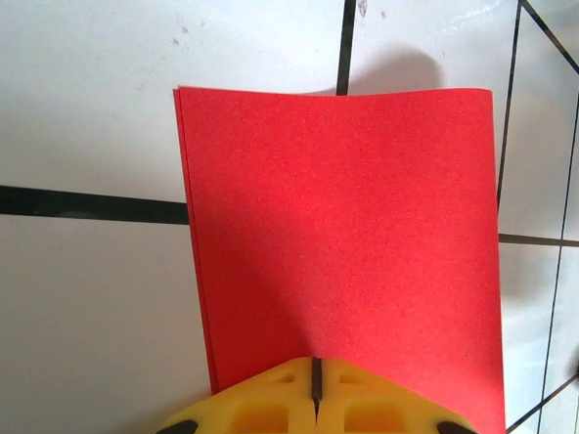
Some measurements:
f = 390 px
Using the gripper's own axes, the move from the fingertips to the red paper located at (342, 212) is 6 millimeters right, 36 millimeters up and 18 millimeters forward.
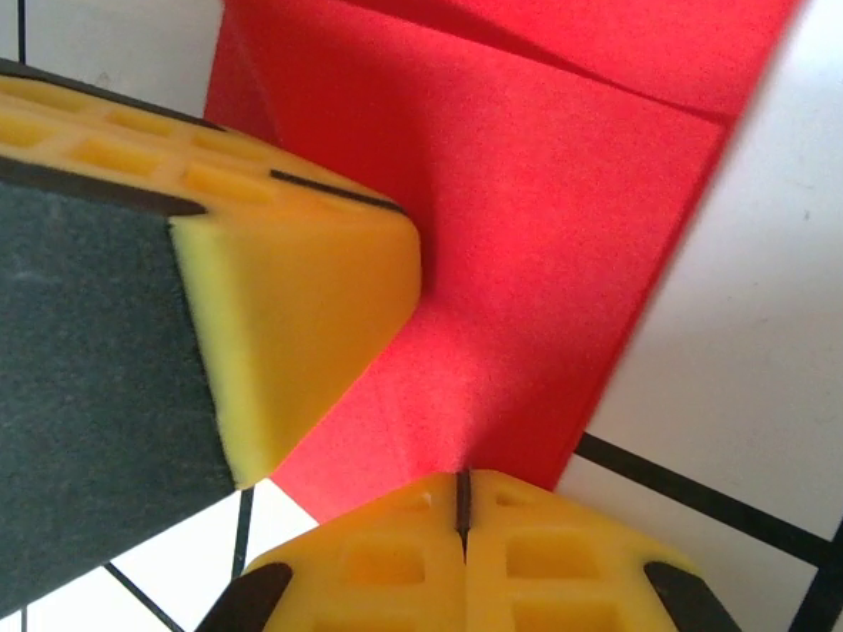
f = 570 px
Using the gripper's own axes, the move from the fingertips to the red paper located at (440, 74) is 4 millimeters left, 64 millimeters up and 24 millimeters forward.
